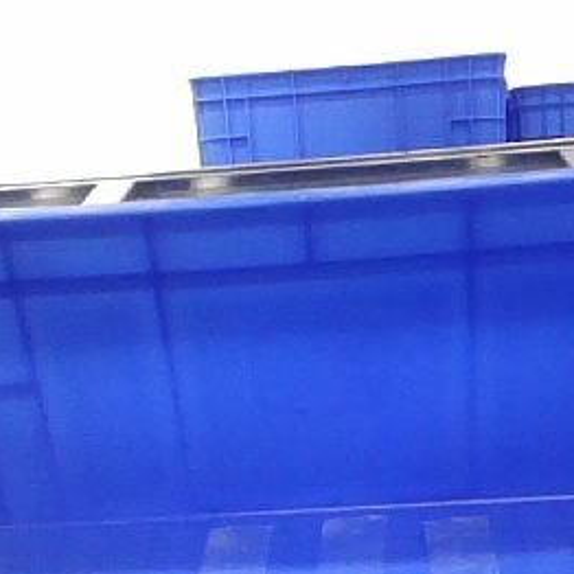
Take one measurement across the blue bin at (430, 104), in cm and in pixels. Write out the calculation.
True size ≈ 42.9 cm
Edges: (197, 123), (505, 97)
Size in the image = √((505 − 197)² + (123 − 97)²) = 309 px
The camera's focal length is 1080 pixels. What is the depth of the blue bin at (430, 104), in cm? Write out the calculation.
Depth = focal length × true size / size in the image = 1080 × 42.9 / 309 = 149.9 cm
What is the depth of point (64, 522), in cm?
54.0
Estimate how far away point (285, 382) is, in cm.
50.2
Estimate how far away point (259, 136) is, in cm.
151.8
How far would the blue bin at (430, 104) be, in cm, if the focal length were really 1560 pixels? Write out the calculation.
Depth = focal length × true size / size in the image = 1560 × 42.9 / 309 = 216.6 cm
